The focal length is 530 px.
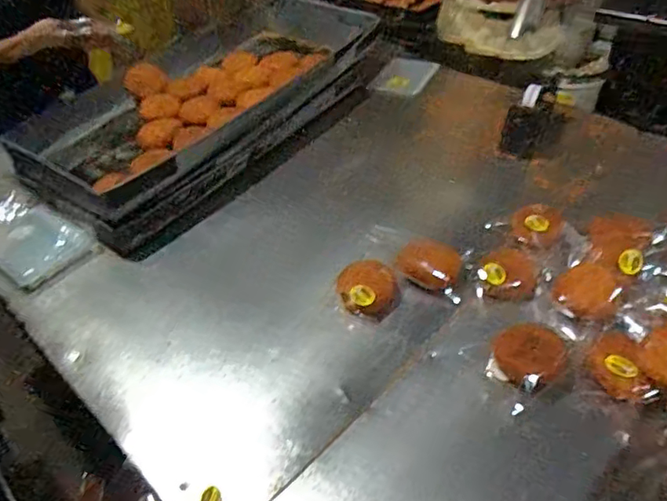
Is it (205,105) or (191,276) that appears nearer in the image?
(191,276)

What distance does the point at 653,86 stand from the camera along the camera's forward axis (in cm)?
227.1

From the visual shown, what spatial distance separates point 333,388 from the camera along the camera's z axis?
0.759 metres

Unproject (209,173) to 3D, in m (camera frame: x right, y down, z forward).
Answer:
(-0.246, -0.150, 1.062)

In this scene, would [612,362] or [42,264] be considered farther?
[42,264]

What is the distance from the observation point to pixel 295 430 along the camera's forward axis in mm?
709

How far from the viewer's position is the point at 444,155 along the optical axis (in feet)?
4.503

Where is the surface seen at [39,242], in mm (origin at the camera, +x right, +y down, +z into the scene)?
(-540, -14, 980)

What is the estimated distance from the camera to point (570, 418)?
2.325ft

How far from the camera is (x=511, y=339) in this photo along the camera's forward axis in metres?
0.745

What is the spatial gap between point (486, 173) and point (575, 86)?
1.292 m

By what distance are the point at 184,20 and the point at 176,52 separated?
0.154 m

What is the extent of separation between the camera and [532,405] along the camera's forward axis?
2.375 ft

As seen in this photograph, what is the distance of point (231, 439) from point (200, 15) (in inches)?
72.40

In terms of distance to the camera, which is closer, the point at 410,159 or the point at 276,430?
the point at 276,430

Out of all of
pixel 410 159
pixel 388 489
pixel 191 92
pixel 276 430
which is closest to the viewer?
pixel 388 489

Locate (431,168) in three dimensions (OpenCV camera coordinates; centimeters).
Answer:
(25.2, -21.0, 138.4)

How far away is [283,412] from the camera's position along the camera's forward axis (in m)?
0.730

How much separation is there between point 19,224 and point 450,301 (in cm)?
81.8

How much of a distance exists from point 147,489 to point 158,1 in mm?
1793

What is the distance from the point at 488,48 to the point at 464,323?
0.914 m

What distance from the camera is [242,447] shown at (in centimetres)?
69.8

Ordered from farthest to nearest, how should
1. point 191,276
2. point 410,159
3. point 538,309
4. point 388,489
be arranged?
1. point 410,159
2. point 191,276
3. point 538,309
4. point 388,489
